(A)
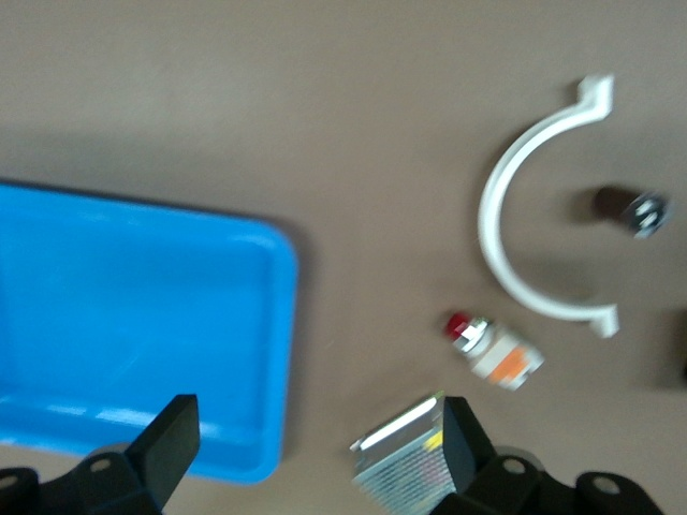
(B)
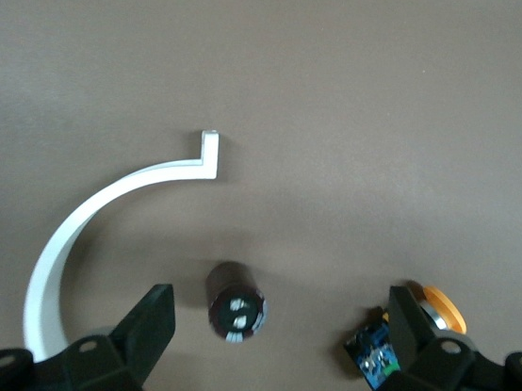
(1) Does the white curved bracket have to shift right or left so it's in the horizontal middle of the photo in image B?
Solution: Right
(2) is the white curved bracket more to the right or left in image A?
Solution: Right
